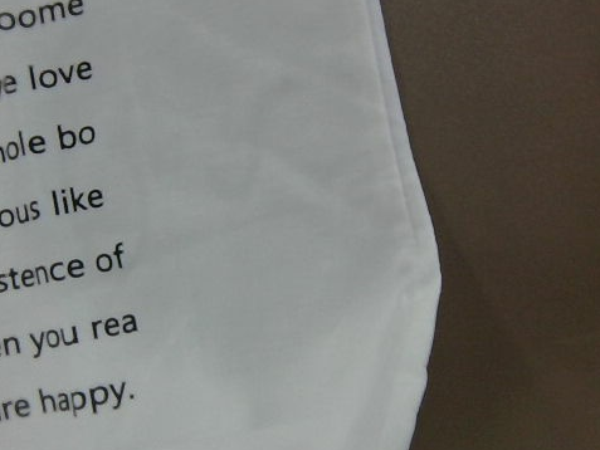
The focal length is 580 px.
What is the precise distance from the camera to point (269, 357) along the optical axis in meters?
0.196

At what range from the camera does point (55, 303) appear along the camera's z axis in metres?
0.204

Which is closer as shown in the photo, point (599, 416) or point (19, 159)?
point (599, 416)

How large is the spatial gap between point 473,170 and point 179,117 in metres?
0.101

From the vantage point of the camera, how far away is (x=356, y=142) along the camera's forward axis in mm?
195

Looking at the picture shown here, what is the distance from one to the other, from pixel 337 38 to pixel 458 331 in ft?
0.347

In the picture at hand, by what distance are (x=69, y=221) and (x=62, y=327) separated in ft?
0.123

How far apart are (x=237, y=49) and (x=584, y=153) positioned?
0.393ft

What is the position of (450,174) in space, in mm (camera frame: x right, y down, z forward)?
(50, -17, 193)

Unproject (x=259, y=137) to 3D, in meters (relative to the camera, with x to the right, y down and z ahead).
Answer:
(-0.014, -0.030, 0.199)

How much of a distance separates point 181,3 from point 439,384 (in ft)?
0.513

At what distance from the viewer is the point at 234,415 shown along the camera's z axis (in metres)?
0.197

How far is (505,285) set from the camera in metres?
0.190

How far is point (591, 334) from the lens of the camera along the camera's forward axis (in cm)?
18.7

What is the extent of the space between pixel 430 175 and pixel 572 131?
0.155ft

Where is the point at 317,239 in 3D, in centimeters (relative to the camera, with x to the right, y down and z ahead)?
(0.6, 0.5, 19.6)

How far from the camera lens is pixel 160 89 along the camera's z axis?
20.3cm

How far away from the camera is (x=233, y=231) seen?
19.9cm

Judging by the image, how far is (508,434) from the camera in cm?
18.9
